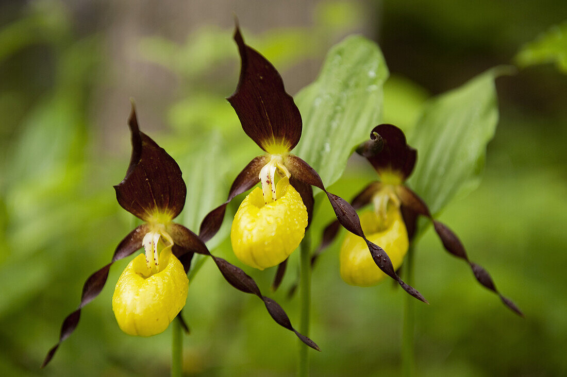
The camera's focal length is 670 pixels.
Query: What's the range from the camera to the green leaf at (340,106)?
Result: 212 mm
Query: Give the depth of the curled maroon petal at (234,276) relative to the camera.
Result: 188 mm
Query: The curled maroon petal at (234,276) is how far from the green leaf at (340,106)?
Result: 64 mm
